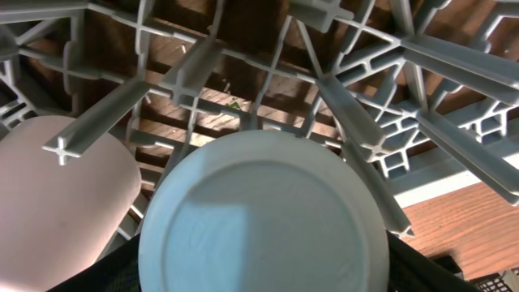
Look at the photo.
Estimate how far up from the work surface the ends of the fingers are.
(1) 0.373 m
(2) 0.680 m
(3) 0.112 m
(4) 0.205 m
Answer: 3
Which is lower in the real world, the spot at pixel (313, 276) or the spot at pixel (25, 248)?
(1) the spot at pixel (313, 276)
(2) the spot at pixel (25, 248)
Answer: 2
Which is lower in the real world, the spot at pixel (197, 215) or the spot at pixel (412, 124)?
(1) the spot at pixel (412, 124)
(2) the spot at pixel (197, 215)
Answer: 1
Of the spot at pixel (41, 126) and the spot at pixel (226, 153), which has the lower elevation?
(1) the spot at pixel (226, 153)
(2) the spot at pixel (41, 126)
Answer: 2
